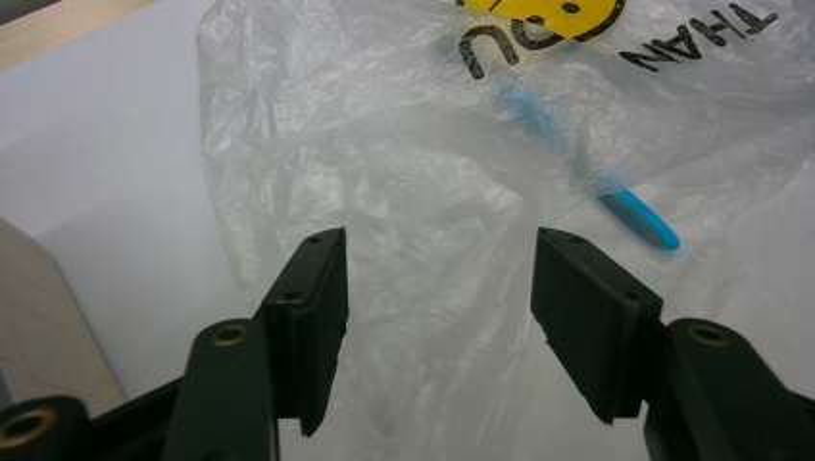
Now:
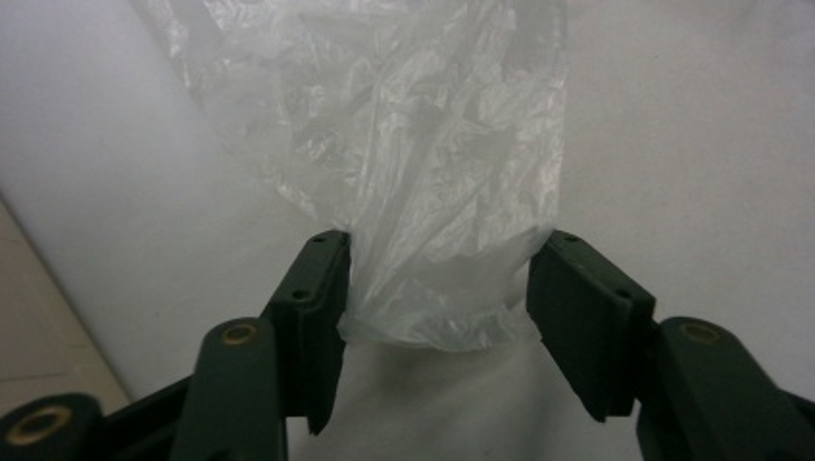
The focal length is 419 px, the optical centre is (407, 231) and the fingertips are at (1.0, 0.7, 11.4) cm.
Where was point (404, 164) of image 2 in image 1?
[461, 419]
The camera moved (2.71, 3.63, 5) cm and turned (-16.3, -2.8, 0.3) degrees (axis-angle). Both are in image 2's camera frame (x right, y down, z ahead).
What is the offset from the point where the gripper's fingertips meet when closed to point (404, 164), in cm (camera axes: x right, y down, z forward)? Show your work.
Match in image 1: (461, 419)
Lens distortion: small
Corrected for the turn = (461, 419) rotated by (16.3, 2.8, -0.3) degrees = (478, 289)
Parallax in y = 289 - 164 = 125 px
Pixels from centre = 289 - 231 = 58 px
Depth = (focal length * move down - pixels from centre * move ahead) / parallax = (419 * 3.63 - 58 * 5) / 125 = (1520.97 - 290) / 125 = 1230.97 / 125 = 9.8 cm
Right of the camera = (x - centre x) * depth / focal length = (404 - 407) * 9.8 / 419 = -0.1 cm
Down from the camera = (y - centre y) * depth / focal length = (164 - 231) * 9.8 / 419 = -1.6 cm
Offset = (right, down, depth) - fingertips = (-0.1, -1.6, 9.8) - (1.0, 0.7, 11.4) = (-1.1, -2.3, -1.6) cm
Would closing now pinch that exact spot? no
